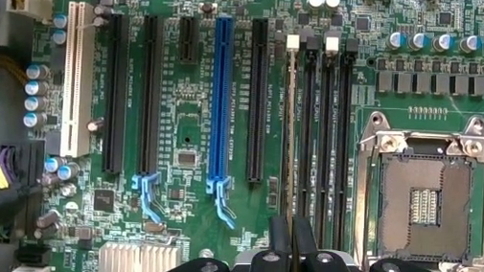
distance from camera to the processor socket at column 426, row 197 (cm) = 20.9
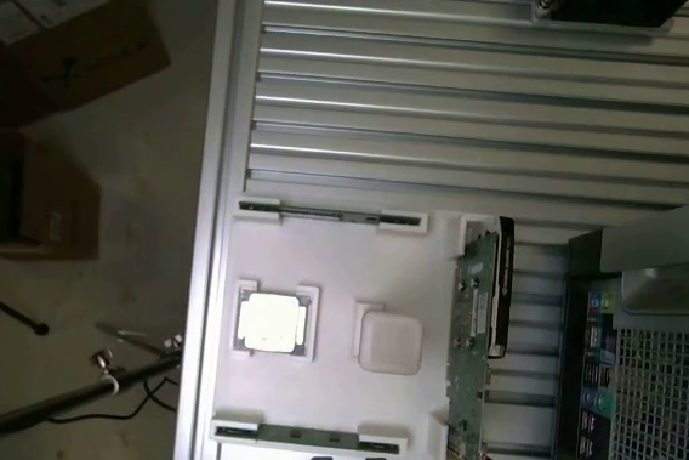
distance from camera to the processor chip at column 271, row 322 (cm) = 35.9
